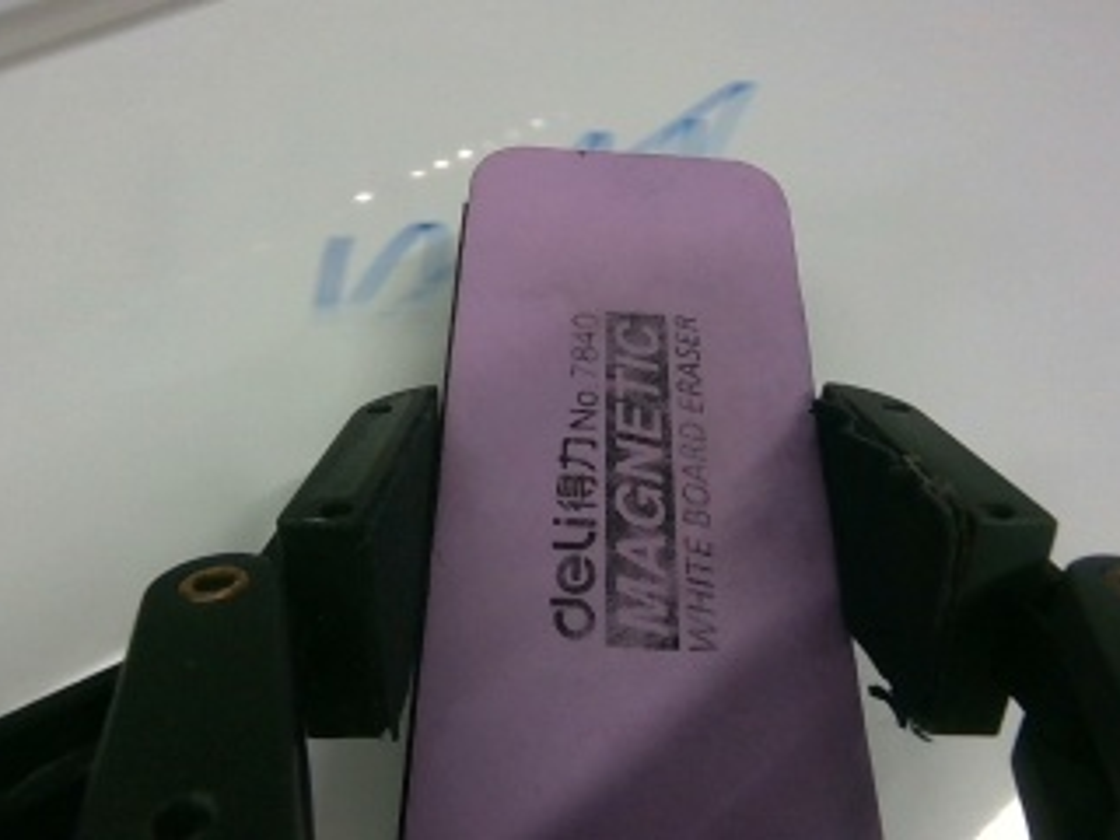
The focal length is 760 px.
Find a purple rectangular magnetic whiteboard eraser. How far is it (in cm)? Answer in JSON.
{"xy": [642, 694], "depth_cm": 7.7}
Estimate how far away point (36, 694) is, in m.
0.109
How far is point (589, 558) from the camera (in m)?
0.083
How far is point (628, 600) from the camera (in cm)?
8.1
